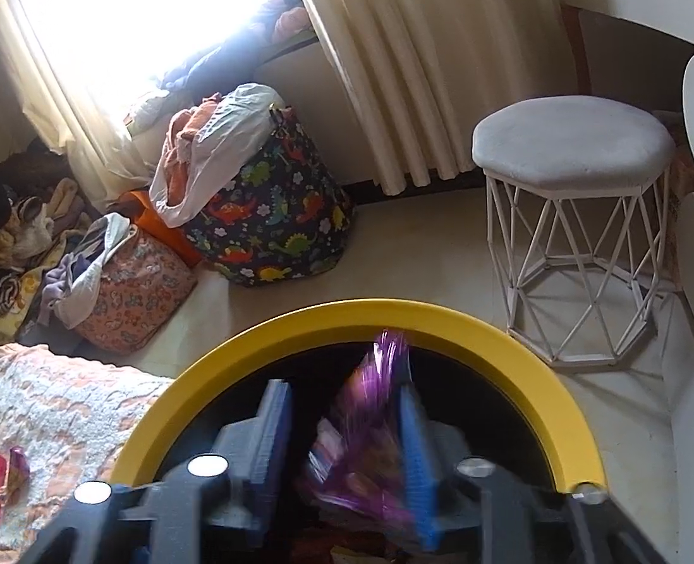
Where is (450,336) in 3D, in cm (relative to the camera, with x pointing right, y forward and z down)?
(5.9, 21.4, 3.0)

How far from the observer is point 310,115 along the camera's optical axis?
1239 mm

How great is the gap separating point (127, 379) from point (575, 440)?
398 millimetres

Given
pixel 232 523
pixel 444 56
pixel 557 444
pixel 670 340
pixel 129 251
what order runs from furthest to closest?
pixel 129 251 > pixel 444 56 > pixel 670 340 > pixel 557 444 > pixel 232 523

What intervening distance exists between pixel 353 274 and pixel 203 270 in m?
0.78

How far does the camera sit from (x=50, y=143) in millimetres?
1467

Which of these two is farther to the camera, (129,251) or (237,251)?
(129,251)

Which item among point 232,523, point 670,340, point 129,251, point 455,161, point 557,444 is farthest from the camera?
point 129,251

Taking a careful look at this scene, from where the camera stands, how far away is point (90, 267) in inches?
46.70

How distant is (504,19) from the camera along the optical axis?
2.499 ft

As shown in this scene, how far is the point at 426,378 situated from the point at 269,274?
1043mm

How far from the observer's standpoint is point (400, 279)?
1.10m

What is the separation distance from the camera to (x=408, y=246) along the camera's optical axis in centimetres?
118.5

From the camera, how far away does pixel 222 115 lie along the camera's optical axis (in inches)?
38.57

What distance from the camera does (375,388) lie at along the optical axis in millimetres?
110

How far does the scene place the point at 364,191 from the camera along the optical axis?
1.40 m

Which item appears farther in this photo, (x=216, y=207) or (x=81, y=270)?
(x=81, y=270)

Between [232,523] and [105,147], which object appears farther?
[105,147]

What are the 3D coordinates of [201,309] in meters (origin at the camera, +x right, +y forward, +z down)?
(-0.548, 1.390, 0.101)

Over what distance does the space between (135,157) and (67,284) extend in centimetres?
69.7

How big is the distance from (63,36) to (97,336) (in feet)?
4.33

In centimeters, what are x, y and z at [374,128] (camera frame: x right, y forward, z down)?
(8.1, 107.4, -45.1)

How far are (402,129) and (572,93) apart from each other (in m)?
0.53
